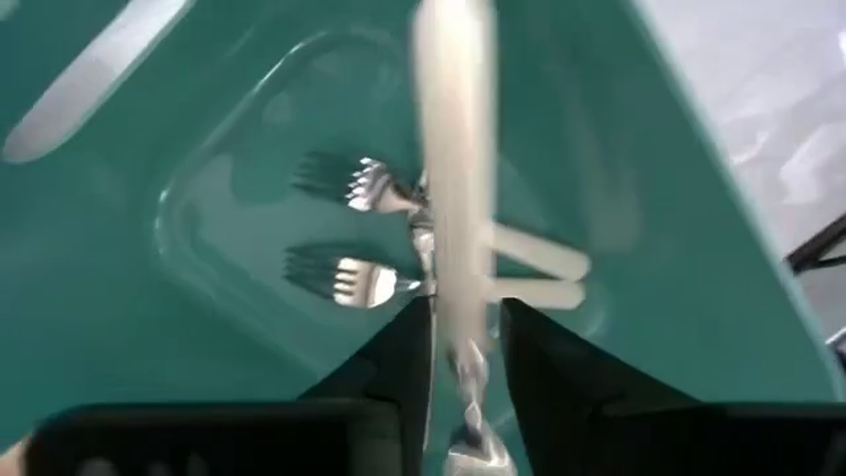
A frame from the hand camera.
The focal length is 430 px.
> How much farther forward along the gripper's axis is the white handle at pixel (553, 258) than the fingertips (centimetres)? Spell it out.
Twelve centimetres
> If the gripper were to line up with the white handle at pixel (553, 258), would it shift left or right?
Right
